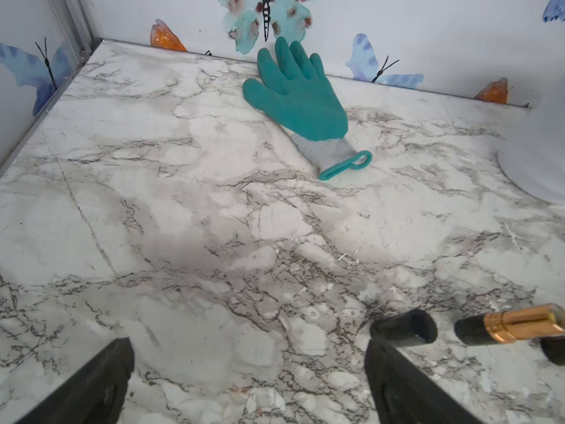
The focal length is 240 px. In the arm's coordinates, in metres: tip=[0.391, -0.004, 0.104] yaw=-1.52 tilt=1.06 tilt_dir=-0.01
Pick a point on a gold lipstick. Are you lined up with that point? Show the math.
Gold lipstick: pixel (508, 326)
Where the gripper would land if it went straight down: (234, 365)
Offset right in the picture ≈ 0.186 m
Offset up in the picture ≈ 0.019 m
Picture right, in the arm's axes = (cos(yaw), sin(yaw)) = (cos(-1.52), sin(-1.52)) = (0.051, -0.999)
Picture up, in the arm's axes = (-sin(yaw), cos(yaw)) = (0.999, 0.051)
Move = offset right * picture right + offset up * picture up = 0.186 * (0.051, -0.999) + 0.019 * (0.999, 0.051) = (0.028, -0.185) m
Goal = tip + move = (0.391, -0.004) + (0.028, -0.185) = (0.419, -0.189) m
Distance to move = sqrt(0.028^2 + (-0.185)^2) = 0.187 m
Lined up (within 0.02 m)? 0.187 >= 0.02, so no
